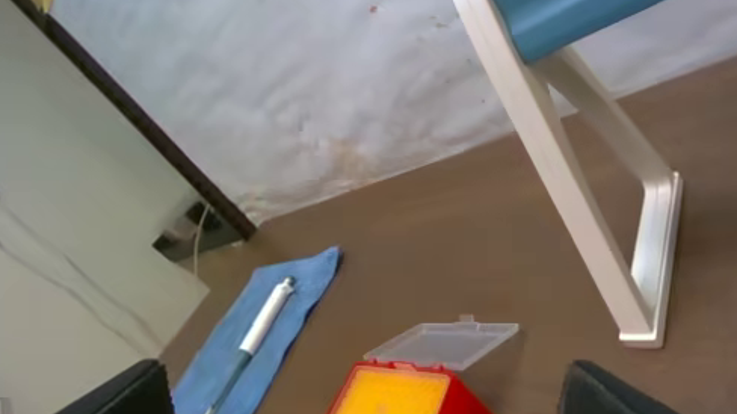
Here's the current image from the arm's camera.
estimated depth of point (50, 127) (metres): 1.78
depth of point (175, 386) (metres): 0.86
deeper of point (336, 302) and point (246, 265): point (246, 265)
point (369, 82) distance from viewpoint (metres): 0.76
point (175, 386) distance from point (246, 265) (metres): 0.31
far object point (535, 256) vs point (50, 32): point (50, 32)
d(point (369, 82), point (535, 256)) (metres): 0.40
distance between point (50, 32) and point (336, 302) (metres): 0.96
